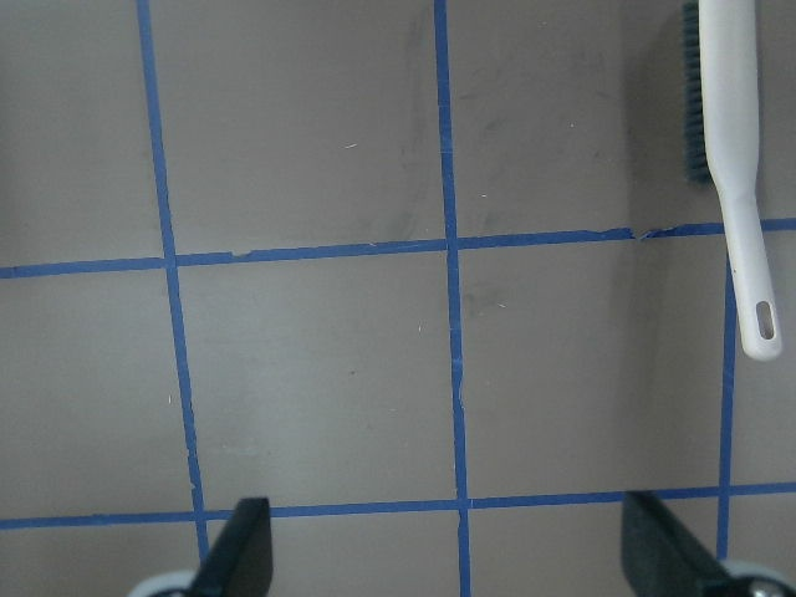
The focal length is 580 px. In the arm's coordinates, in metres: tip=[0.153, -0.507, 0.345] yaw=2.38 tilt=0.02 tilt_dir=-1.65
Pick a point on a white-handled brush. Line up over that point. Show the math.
White-handled brush: at (723, 118)
Going straight down, the gripper lands at: (423, 332)
Error right in the picture ≈ 0.223 m
Error up in the picture ≈ 0.162 m
Picture right, in the arm's axes = (cos(yaw), sin(yaw)) = (cos(2.38), sin(2.38)) = (-0.724, 0.690)
Picture up, in the arm's axes = (-sin(yaw), cos(yaw)) = (-0.690, -0.724)
Move = error right × picture right + error up × picture up = 0.223 × (-0.724, 0.690) + 0.162 × (-0.690, -0.724) = (-0.273, 0.037) m
New position = tip + move = (0.153, -0.507) + (-0.273, 0.037) = (-0.120, -0.470) m
Distance to move = √((-0.273)² + 0.037²) = 0.275 m
Already lined up (within 0.02 m)? 0.275 ≥ 0.02, so no
